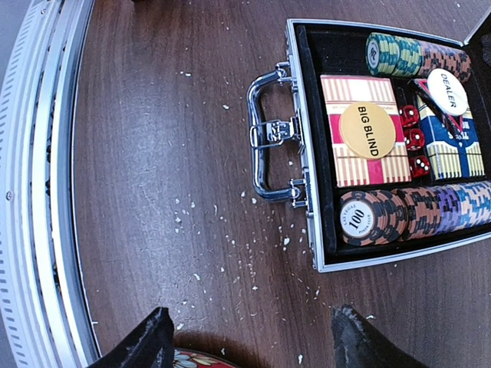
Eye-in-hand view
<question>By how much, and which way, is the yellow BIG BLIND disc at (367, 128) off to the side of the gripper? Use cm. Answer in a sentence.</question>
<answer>The left/right gap between the gripper fingers and the yellow BIG BLIND disc at (367, 128) measures 8.6 cm to the right.</answer>
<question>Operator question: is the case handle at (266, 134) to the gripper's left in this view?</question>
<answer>No.</answer>
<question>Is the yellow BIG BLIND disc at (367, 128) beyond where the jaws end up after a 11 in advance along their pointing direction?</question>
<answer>No.</answer>
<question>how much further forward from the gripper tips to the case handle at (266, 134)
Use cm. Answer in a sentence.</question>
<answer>The forward distance from the fingertips along the gripper's pointing direction to the case handle at (266, 134) is 13.2 cm.</answer>
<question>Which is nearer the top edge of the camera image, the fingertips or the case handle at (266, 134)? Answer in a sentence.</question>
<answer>The case handle at (266, 134) is closer to the top edge than the fingertips.</answer>
